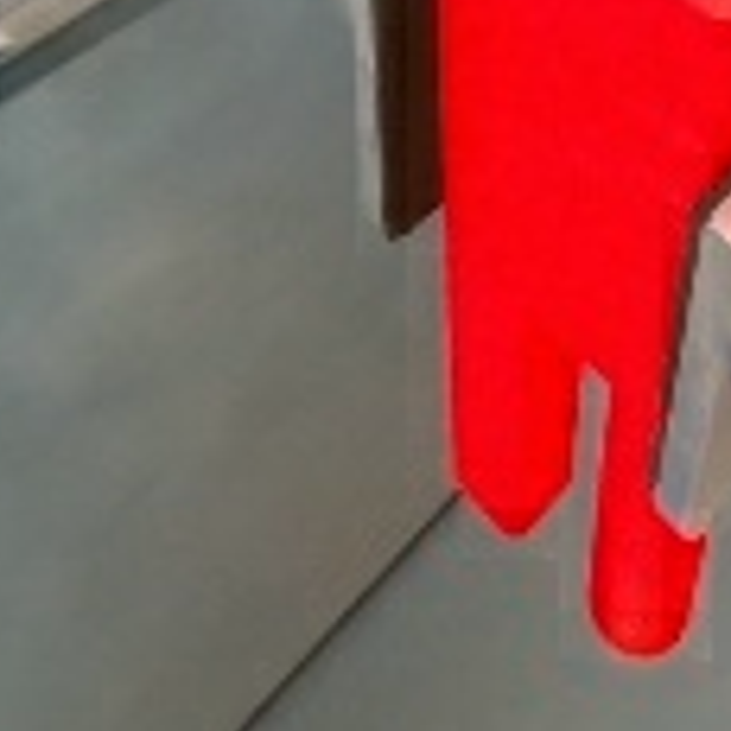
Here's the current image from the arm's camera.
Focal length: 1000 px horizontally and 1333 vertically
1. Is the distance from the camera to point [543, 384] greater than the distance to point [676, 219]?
Yes
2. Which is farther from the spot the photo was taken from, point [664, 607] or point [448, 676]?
Point [448, 676]
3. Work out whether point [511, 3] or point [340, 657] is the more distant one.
Point [340, 657]
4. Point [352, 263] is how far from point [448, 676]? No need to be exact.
Approx. 6 in
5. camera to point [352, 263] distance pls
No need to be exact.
Approx. 19 in
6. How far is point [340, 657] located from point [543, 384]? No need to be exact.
Approx. 12 in
